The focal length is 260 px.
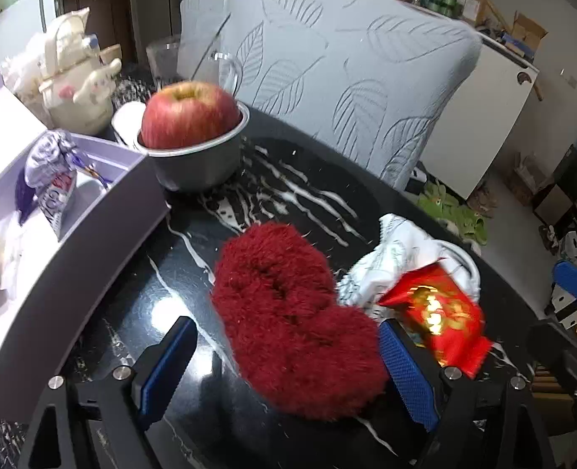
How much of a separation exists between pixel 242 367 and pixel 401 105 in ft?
1.121

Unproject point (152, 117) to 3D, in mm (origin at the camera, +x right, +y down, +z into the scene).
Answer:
(-95, -85, 151)

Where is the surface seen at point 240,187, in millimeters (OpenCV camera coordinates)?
(-41, -41, 217)

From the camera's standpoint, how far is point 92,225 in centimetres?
12.3

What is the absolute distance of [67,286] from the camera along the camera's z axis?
0.111 meters

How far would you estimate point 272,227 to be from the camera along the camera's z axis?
13.0 cm

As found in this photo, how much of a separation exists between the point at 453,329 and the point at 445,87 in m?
0.299

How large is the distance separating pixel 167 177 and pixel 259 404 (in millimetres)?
168

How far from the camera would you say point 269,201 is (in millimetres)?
209

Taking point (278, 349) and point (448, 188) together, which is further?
point (448, 188)

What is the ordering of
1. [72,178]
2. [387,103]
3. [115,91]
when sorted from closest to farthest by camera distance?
[72,178]
[387,103]
[115,91]

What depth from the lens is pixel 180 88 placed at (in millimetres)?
164

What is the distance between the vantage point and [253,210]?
0.661 ft

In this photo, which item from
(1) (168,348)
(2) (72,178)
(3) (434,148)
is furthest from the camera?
(3) (434,148)

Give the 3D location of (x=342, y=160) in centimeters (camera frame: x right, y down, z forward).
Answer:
(5.6, -7.7, 25.5)

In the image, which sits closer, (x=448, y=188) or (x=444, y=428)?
(x=444, y=428)

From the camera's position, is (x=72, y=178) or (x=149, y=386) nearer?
(x=149, y=386)

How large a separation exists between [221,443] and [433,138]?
155.7 centimetres

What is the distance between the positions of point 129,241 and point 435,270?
195mm

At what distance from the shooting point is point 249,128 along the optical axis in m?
0.278

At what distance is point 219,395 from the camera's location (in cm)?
11.9

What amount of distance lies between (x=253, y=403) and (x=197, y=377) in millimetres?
35

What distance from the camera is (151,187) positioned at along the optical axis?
16.5cm
